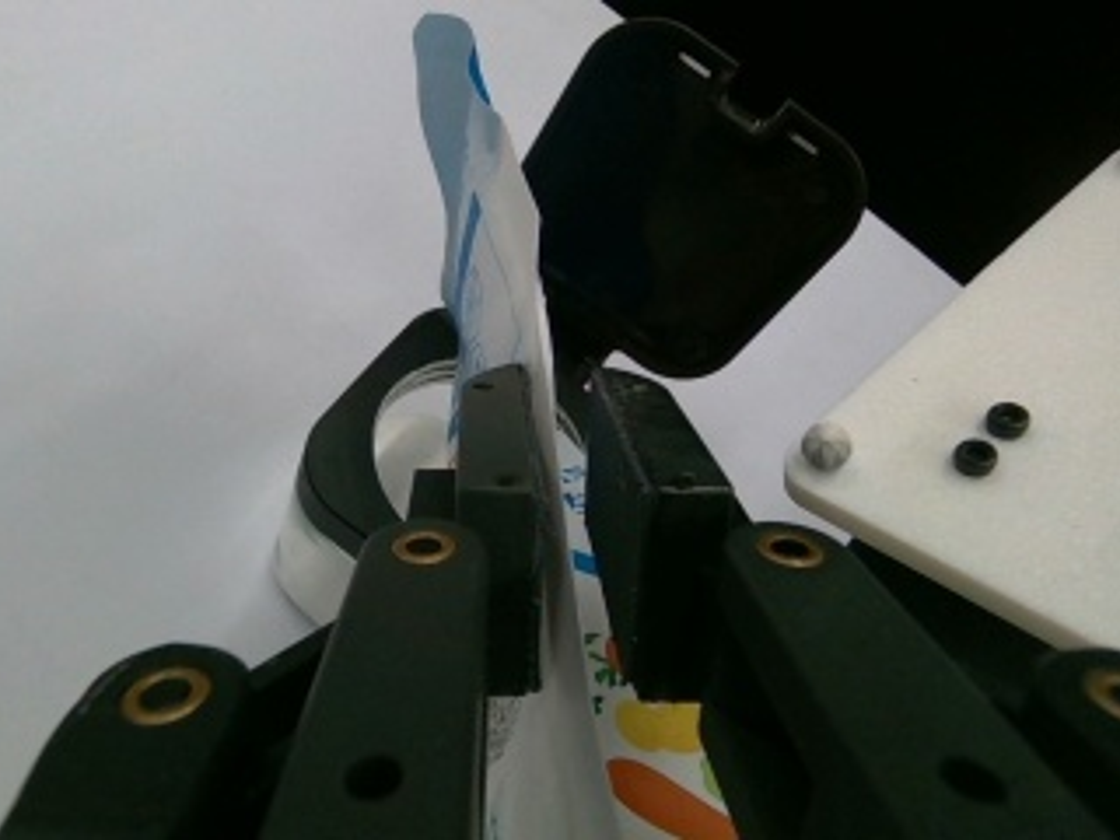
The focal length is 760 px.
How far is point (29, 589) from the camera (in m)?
0.21
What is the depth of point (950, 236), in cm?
75.0
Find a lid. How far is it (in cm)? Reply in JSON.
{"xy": [687, 194], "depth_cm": 17.9}
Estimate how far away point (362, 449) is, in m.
0.18
